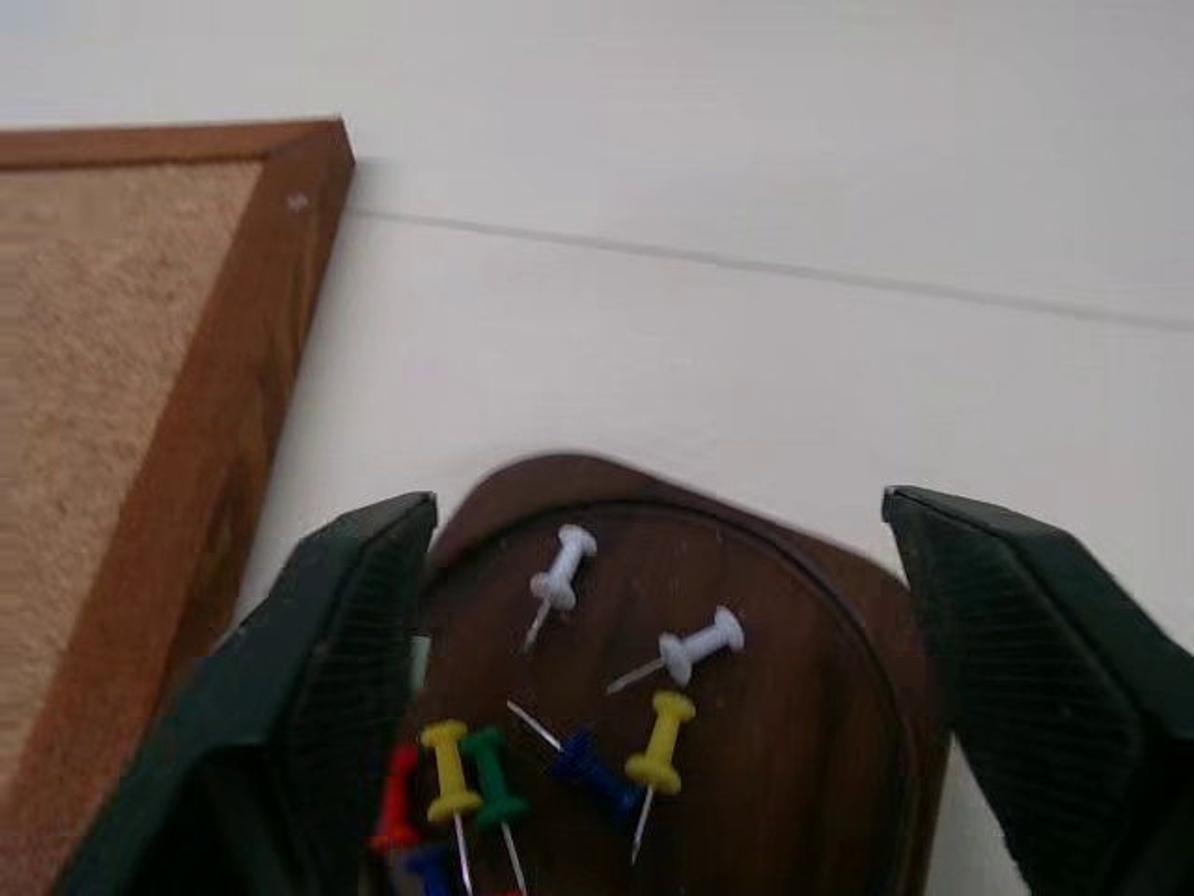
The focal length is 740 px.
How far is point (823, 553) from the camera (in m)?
0.14
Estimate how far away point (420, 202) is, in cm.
21.4
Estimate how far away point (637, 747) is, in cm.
12.5
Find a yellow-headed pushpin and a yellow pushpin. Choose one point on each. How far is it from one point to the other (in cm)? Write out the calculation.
Yellow-headed pushpin: at (458, 801), depth ≈ 12.0 cm
Yellow pushpin: at (648, 770), depth ≈ 11.9 cm
Gap in the image plane ≈ 3.2 cm
Depth gap = 12.0 − 11.9 = 0.1 cm
Total distance = √(gap in the image plane² + depth gap²) = √(3.2² + 0.1²) = 3.2 cm
